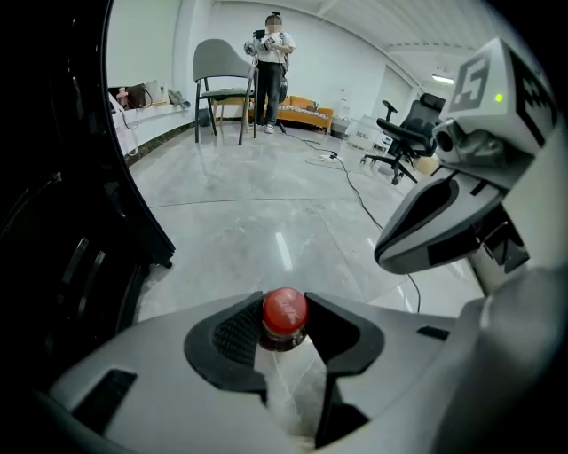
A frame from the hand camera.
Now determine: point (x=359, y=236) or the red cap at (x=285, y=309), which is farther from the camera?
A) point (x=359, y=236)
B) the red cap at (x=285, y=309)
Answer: A) point (x=359, y=236)
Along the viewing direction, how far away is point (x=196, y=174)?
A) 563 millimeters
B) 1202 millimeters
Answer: A) 563 millimeters
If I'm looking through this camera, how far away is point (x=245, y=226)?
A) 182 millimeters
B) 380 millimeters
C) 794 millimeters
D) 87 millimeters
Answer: B) 380 millimeters
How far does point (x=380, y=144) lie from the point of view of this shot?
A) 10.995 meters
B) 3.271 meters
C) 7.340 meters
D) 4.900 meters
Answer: B) 3.271 meters
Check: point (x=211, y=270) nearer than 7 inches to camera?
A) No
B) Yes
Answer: A) No
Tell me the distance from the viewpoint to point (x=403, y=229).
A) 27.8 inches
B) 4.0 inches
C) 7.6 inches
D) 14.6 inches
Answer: B) 4.0 inches
